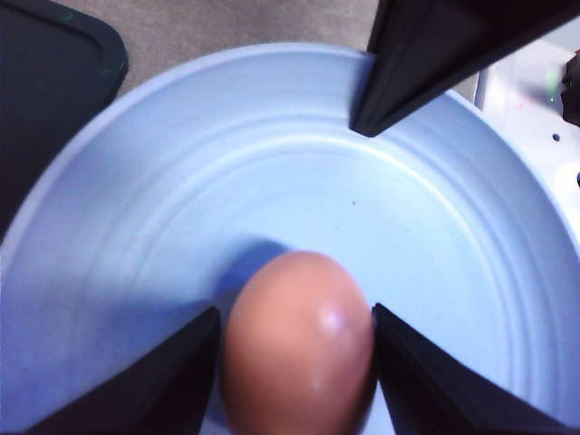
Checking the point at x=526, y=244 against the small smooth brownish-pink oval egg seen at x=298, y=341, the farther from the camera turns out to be the point at x=526, y=244.
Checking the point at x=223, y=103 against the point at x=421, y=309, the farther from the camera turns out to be the point at x=421, y=309.
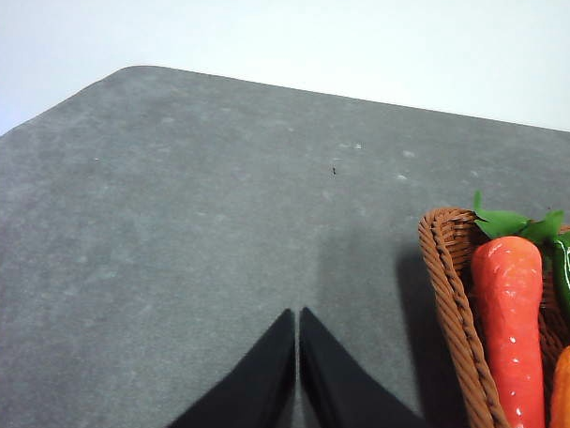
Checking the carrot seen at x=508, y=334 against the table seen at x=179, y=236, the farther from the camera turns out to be the table.
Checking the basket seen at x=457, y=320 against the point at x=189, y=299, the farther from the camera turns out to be the point at x=189, y=299.
